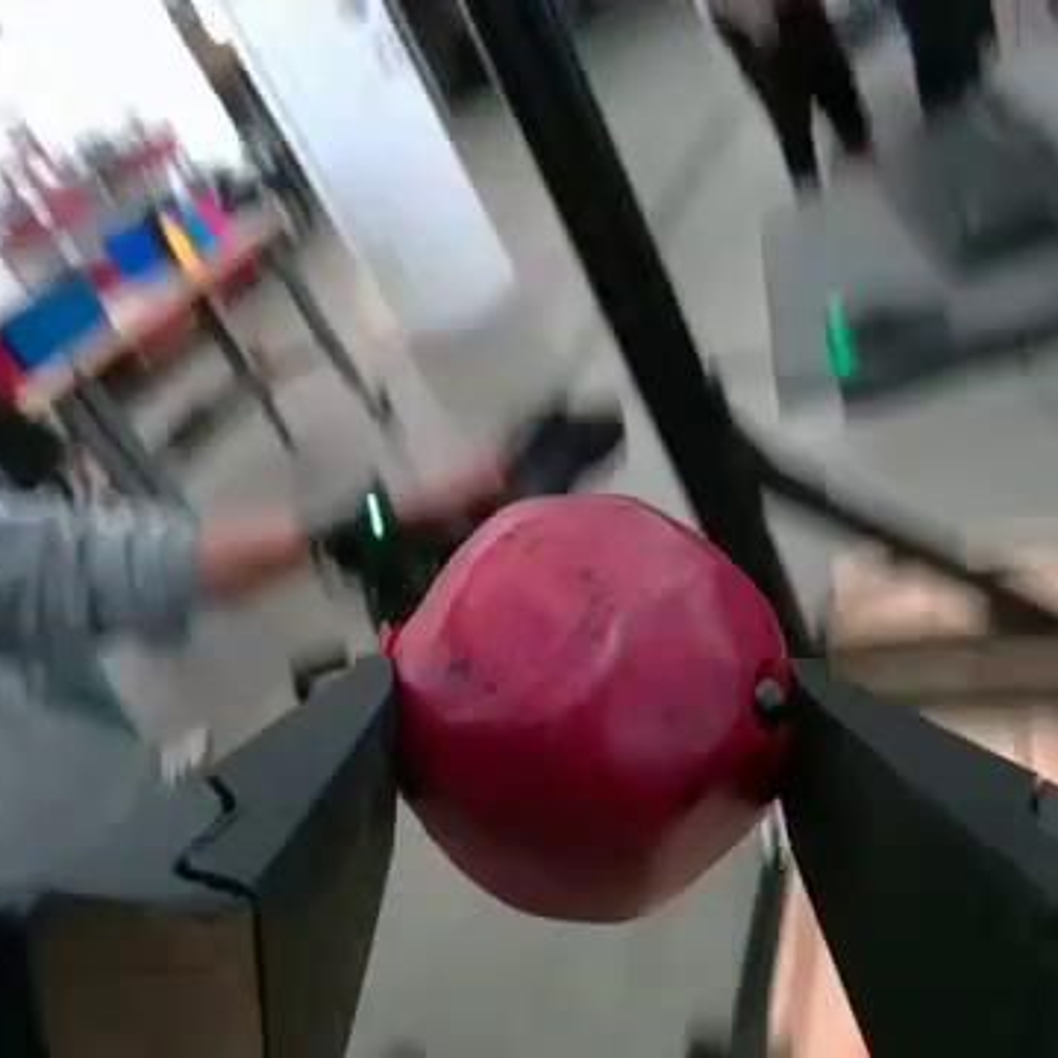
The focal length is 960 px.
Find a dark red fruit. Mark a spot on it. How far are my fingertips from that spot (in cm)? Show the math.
Where the fingertips would meet: at (592, 695), depth: about 10.9 cm
Dark red fruit: at (583, 700), depth: about 9.3 cm
Forward = object depth - fingertip depth = 9.3 - 10.9 = -1.6 cm
Right of the fingertips: about -0.2 cm
Down from the fingertips: about -0.2 cm
Distance = sqrt(forward^2 + right^2 + down^2) = sqrt((-1.6)^2 + (-0.2)^2 + (-0.2)^2) = 1.6 cm
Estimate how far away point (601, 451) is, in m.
0.79
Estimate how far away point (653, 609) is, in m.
0.10
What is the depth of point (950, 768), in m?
0.08
